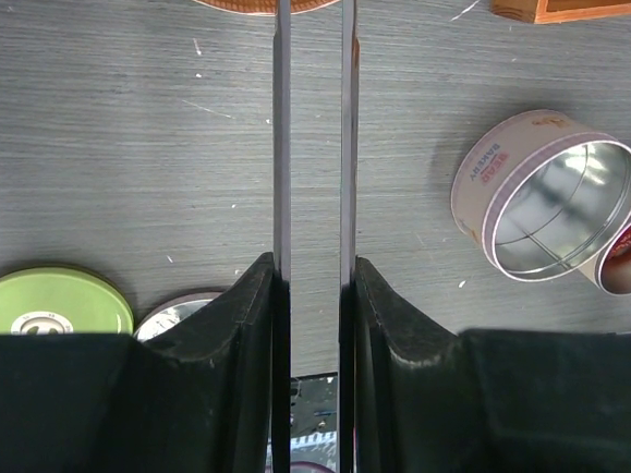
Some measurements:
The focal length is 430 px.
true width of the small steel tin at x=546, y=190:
0.124 metres
